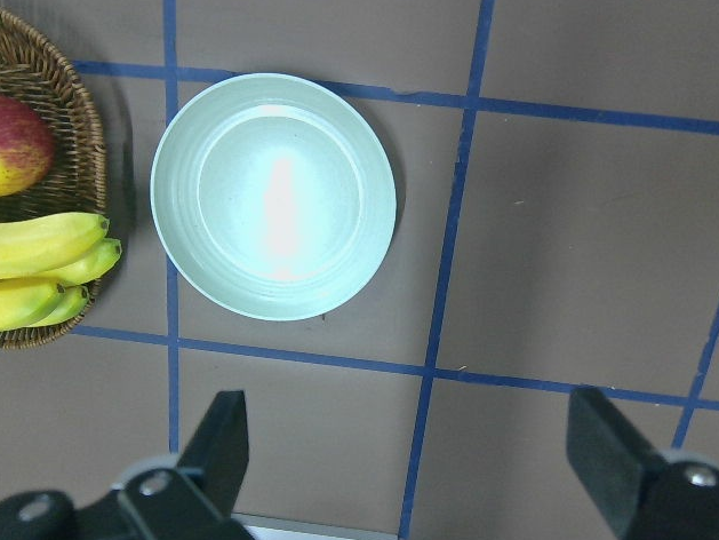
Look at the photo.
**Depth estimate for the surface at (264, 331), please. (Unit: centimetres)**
Around 48.9 cm.

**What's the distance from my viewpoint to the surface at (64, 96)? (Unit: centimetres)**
Around 42.2 cm.

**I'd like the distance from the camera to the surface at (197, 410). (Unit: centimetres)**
Around 52.2 cm.

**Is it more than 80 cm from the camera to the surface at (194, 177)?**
No.

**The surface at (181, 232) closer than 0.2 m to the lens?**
No.

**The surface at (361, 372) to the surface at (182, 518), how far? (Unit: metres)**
Around 0.412 m.

